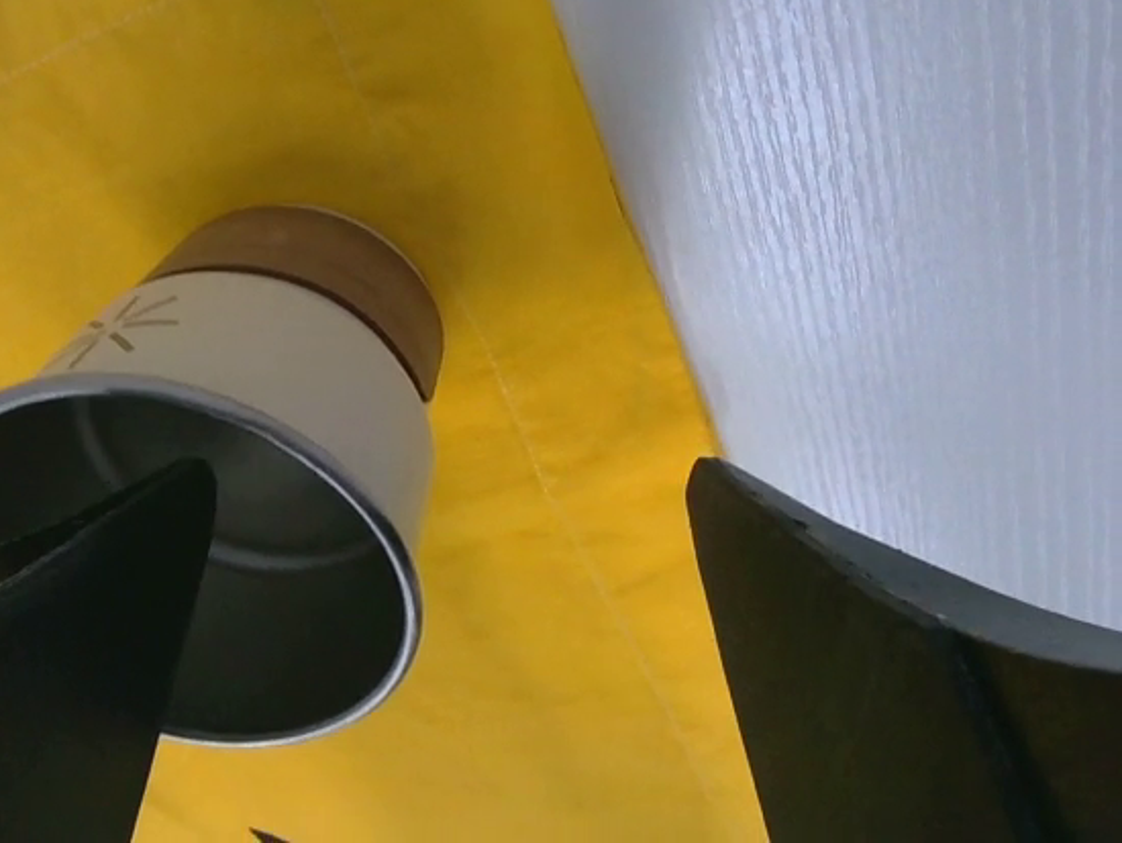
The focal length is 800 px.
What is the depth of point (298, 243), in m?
0.15
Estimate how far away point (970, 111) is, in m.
0.15
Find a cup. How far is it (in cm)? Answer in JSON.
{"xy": [272, 354], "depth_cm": 12.0}
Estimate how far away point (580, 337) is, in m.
0.18
